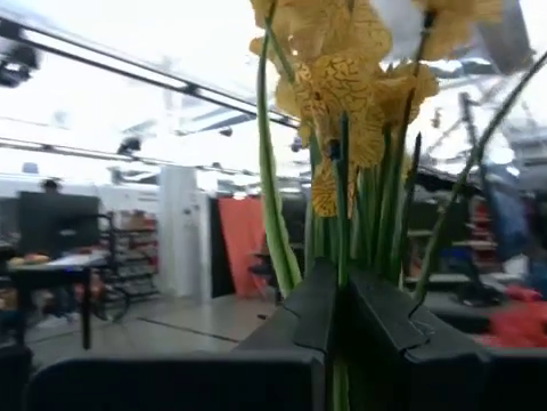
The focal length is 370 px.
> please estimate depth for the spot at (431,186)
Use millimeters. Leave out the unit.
1079
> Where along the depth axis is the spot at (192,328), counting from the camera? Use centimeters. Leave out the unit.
425.0
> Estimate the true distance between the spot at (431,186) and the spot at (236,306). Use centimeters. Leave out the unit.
437.5
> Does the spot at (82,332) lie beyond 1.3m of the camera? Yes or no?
Yes
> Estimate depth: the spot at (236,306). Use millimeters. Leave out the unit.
5096
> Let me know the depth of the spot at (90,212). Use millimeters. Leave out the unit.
3025
